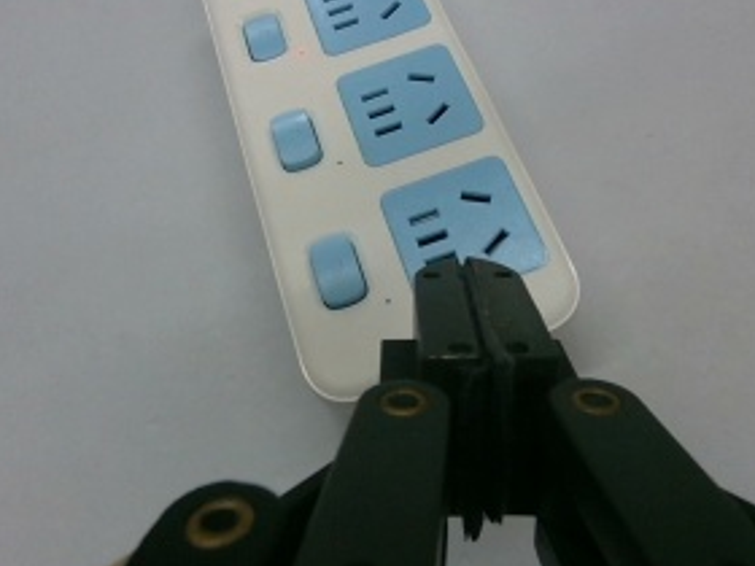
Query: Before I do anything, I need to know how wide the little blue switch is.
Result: 12 millimetres
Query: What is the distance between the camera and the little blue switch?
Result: 146 millimetres
